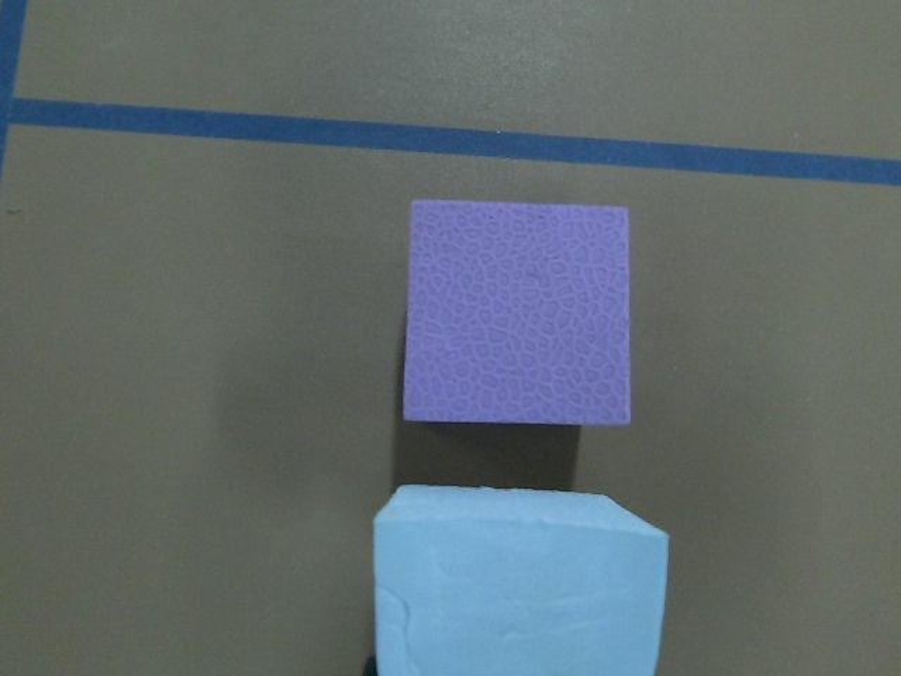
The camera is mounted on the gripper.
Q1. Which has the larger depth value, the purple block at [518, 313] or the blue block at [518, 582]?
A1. The purple block is the more distant one.

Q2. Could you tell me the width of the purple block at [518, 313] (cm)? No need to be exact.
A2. 6 centimetres, roughly.

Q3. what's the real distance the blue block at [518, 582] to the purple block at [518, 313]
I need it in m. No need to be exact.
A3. It's about 0.07 metres.

